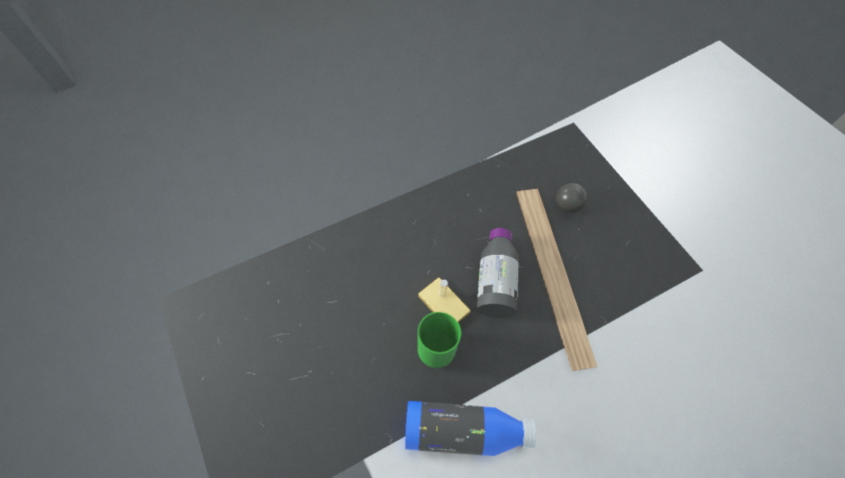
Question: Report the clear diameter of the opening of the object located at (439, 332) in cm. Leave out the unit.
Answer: 4.7

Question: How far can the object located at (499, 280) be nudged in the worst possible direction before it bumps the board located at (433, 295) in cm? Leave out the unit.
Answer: 1.0

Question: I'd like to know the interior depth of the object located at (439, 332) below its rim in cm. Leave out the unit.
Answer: 6.6

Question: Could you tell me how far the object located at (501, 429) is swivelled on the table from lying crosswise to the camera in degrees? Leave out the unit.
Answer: 4

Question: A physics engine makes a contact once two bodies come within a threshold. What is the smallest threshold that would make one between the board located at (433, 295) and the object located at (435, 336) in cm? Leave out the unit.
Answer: 0.6

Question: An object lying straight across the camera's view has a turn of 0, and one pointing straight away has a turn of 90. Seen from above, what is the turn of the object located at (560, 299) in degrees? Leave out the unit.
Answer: 81

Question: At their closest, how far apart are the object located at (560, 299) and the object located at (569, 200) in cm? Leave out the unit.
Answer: 2.0

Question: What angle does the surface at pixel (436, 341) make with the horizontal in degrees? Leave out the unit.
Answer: 0

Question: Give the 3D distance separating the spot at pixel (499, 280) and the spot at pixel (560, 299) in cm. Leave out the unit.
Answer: 10.1

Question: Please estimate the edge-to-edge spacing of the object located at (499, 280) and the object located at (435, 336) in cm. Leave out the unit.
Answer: 4.4

